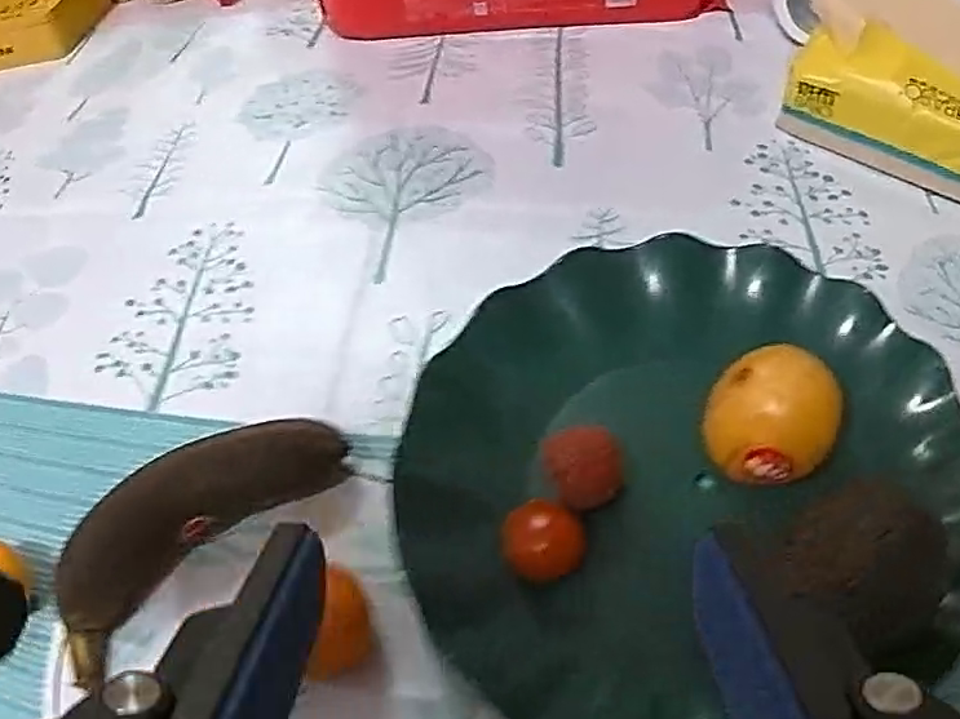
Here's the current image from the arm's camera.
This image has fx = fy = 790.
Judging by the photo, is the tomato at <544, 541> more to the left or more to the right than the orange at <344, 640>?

Right

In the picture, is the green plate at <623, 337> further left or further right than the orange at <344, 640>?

Right

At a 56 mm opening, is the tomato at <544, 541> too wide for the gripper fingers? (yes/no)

No

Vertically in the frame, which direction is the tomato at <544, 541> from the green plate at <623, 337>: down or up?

Down

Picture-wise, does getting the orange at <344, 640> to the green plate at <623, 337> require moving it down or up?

Up

